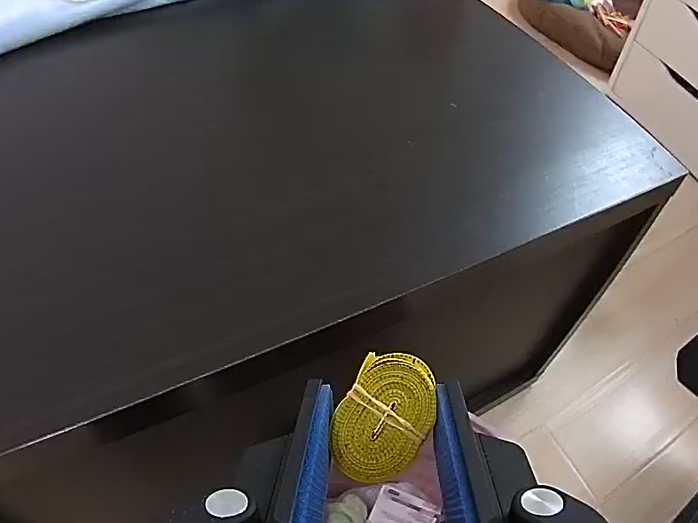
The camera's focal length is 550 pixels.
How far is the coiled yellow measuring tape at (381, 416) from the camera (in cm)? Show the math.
Real size: about 3.1 cm
Opposite edges: (349, 478), (419, 359)
Size in pixels = sqrt((419 - 349)^2 + (478 - 359)^2) = 138 px
Distance = focal length * real size / size in pixels = 550 * 3.1 / 138 = 12.4 cm
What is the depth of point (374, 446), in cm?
11.2
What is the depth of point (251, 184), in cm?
31.8
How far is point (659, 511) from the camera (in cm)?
60.0
